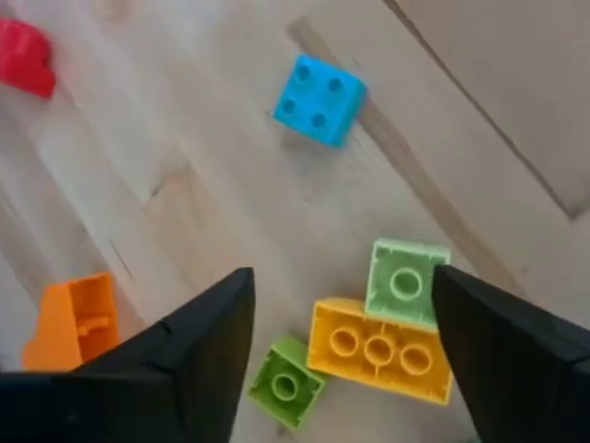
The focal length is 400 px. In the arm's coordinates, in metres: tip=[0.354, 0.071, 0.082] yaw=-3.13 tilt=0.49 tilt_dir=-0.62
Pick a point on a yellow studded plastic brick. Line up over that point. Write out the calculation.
Yellow studded plastic brick: at (380, 349)
Going straight down, the gripper lands at: (402, 253)
Error right in the picture ≈ -0.009 m
Error up in the picture ≈ -0.045 m
Picture right, in the arm's axes = (cos(yaw), sin(yaw)) = (cos(-3.13), sin(-3.13)) = (-1.000, -0.012)
Picture up, in the arm's axes = (-sin(yaw), cos(yaw)) = (0.012, -1.000)
Move = error right × picture right + error up × picture up = -0.009 × (-1.000, -0.012) + (-0.045) × (0.012, -1.000) = (0.008, 0.045) m
New position = tip + move = (0.354, 0.071) + (0.008, 0.045) = (0.362, 0.116) m
Distance to move = √(0.008² + 0.045²) = 0.046 m
Lined up already (within 0.02 m)? 0.046 ≥ 0.02, so no
